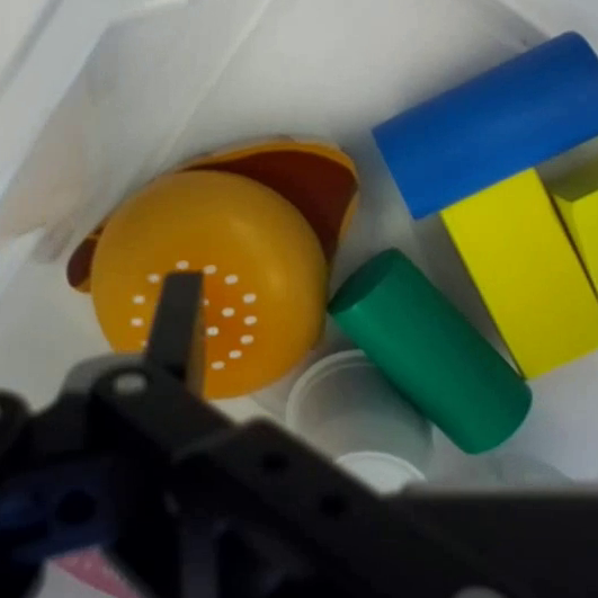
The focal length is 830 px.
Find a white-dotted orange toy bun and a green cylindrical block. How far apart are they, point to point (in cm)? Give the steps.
White-dotted orange toy bun: pixel (219, 250), depth ≈ 22.7 cm
Green cylindrical block: pixel (430, 353), depth ≈ 23.6 cm
Offset across the image ≈ 6.7 cm
Depth offset = 23.6 − 22.7 = 0.9 cm
Distance = √(offset across the image² + depth offset²) = √(6.7² + 0.9²) = 6.8 cm
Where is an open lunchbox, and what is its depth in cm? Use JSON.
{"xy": [48, 65], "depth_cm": 13.9}
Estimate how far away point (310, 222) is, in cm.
24.5
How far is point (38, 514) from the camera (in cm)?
11.1
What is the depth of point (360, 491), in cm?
8.8
